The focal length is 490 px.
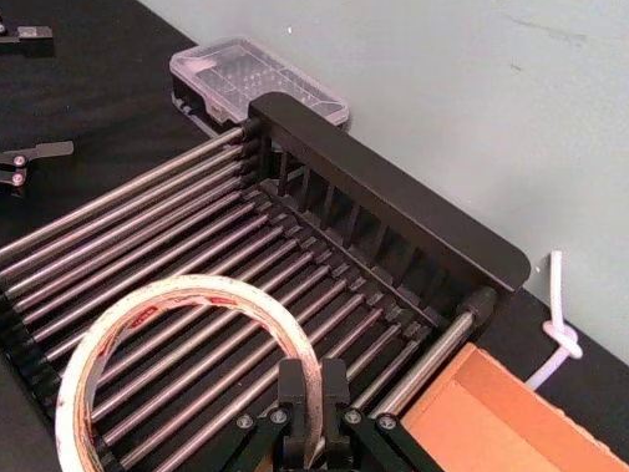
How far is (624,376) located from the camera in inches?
13.33

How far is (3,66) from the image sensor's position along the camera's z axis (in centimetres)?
48.3

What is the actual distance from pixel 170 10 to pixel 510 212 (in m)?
0.455

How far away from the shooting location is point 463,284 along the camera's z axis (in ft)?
0.953

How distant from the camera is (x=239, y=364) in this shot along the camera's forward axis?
294 millimetres

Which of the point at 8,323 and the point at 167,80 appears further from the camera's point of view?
the point at 167,80

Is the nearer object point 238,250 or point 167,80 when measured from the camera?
point 238,250

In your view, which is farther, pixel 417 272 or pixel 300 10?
pixel 300 10

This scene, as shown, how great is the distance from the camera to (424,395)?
10.54 inches

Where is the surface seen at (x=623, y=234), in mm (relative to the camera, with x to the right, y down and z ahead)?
(194, -1, 314)

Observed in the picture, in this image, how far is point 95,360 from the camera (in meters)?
0.179

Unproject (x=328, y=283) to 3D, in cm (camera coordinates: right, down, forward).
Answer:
(0.9, 3.3, 34.9)

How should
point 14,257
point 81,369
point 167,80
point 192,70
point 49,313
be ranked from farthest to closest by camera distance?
1. point 167,80
2. point 192,70
3. point 49,313
4. point 14,257
5. point 81,369

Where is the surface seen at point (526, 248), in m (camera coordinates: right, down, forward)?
(0.157, 0.009, 0.370)

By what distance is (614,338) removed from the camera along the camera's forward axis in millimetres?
354

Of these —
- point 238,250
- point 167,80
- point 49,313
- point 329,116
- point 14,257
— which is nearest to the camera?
point 14,257

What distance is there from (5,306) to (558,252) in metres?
0.359

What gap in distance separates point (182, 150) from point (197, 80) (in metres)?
0.062

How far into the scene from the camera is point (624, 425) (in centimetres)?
31.6

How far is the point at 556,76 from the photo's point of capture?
0.296 meters

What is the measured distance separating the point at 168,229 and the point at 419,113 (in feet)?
0.686

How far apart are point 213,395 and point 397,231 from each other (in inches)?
5.70
